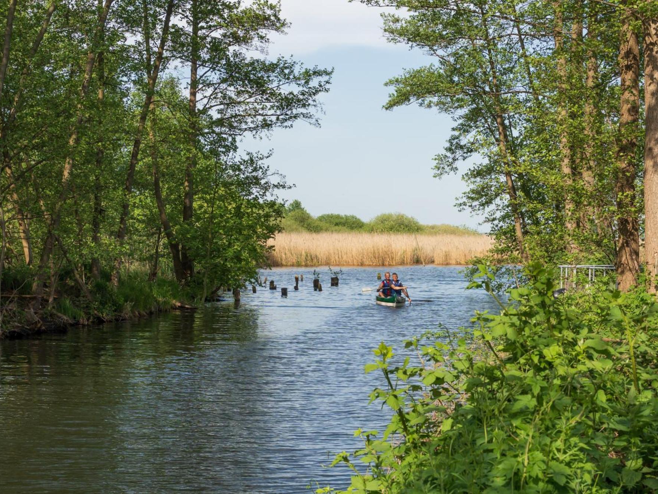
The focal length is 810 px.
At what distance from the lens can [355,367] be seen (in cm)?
1575

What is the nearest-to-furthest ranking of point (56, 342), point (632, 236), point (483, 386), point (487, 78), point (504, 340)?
1. point (483, 386)
2. point (504, 340)
3. point (632, 236)
4. point (56, 342)
5. point (487, 78)

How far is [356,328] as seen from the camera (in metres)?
23.7

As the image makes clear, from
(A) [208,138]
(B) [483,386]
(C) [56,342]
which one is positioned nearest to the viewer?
(B) [483,386]

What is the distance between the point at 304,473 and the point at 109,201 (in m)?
15.3

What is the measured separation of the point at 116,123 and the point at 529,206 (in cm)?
1088

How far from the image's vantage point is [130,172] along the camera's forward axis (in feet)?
87.1

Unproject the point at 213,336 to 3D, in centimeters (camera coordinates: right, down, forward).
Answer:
(-303, 234, 2129)

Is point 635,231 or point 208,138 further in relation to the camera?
point 208,138

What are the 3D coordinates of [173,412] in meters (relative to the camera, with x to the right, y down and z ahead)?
(-2.21, 2.35, 11.55)

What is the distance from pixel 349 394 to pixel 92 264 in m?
14.1

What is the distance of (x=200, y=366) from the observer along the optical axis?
1610 cm

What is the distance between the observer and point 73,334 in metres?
21.5

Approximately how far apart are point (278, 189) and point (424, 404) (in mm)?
25450

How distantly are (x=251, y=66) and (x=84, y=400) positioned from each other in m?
19.5

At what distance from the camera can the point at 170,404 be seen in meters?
12.1

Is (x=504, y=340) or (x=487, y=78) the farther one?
(x=487, y=78)

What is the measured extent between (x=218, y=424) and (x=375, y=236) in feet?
149

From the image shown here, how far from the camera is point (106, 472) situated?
27.6 feet

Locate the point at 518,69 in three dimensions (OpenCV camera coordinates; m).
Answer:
(5.08, -4.78, 21.84)

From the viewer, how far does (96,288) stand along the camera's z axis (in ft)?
81.3

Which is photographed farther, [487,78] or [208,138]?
[208,138]

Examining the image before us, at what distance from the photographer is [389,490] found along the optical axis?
16.7 ft
